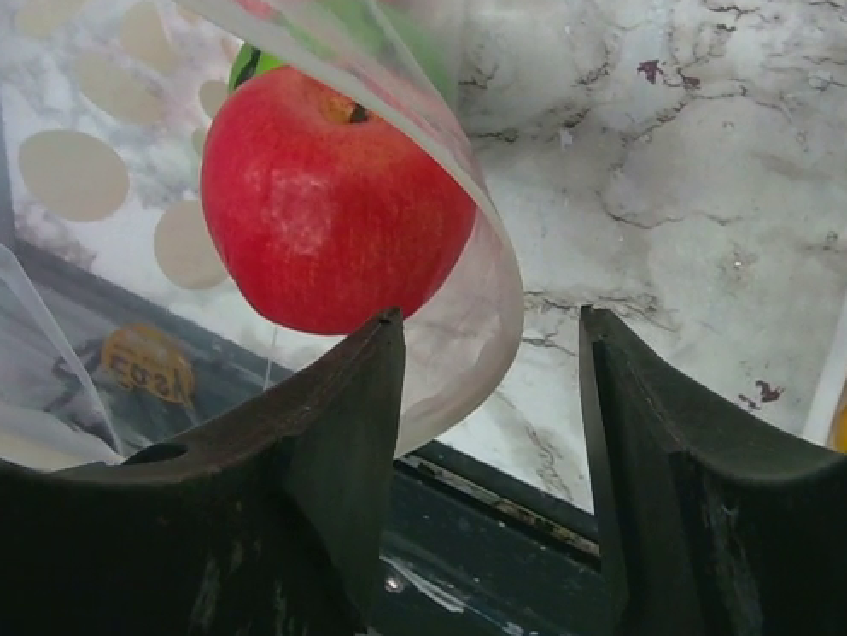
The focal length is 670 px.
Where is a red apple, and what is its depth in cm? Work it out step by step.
Position in the image: (335, 221)
Opposite edges: (207, 140), (435, 292)
Apparent size = sqrt((435 - 207)^2 + (292 - 140)^2) = 274 px
Real size ≈ 7.2 cm
Depth = focal length * real size / apparent size = 670 * 7.2 / 274 = 17.6 cm
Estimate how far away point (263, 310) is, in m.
0.179
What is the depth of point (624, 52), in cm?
26.6
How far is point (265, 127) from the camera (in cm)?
16.9
